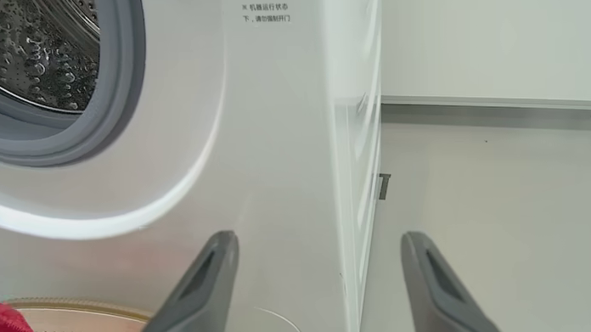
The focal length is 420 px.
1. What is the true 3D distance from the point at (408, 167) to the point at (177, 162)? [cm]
60.0 centimetres
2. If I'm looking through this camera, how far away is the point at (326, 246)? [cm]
35.8 centimetres
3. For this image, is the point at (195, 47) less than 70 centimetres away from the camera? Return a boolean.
true
